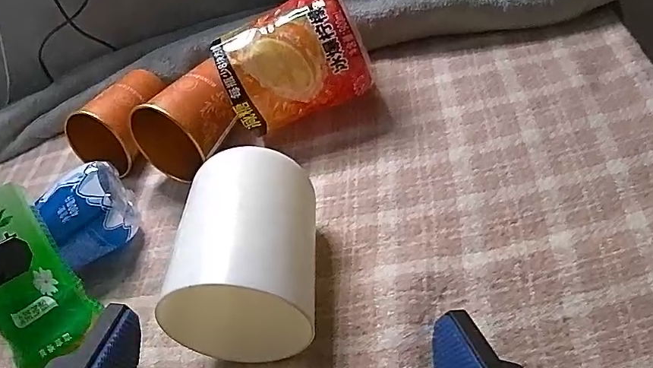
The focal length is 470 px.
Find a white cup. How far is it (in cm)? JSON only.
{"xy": [235, 299], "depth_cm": 18.9}
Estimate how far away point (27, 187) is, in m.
0.456
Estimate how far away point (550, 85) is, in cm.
27.8
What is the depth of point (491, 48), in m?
0.324
